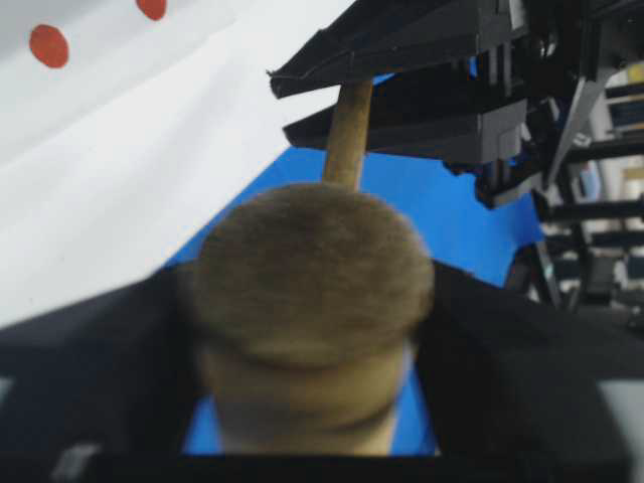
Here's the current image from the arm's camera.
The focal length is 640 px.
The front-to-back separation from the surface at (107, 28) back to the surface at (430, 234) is 28 cm.
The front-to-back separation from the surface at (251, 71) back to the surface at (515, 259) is 32 cm.
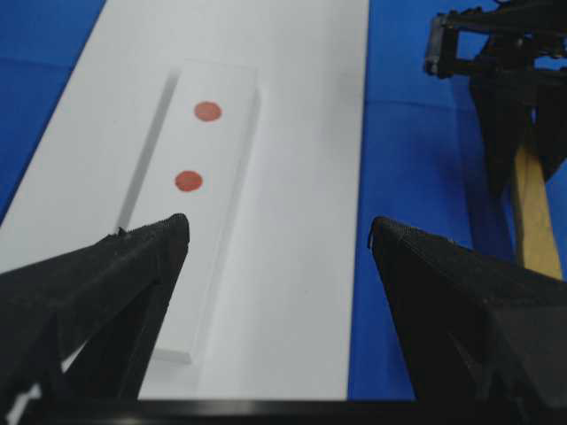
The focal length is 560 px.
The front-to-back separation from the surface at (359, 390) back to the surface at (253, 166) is 8 cm.
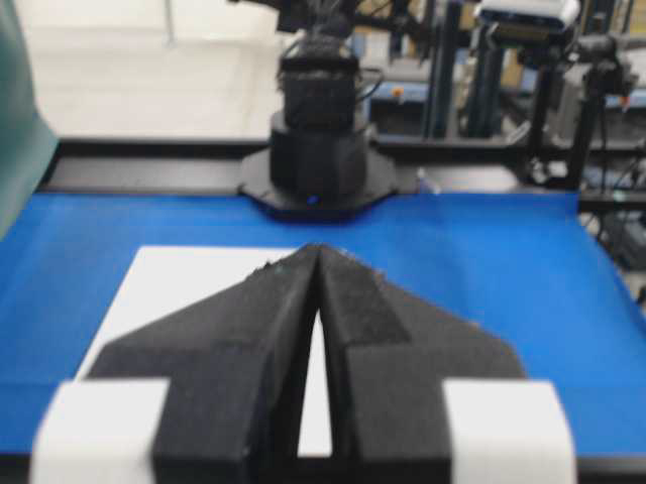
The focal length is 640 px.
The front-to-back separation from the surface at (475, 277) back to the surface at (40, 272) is 51 cm.
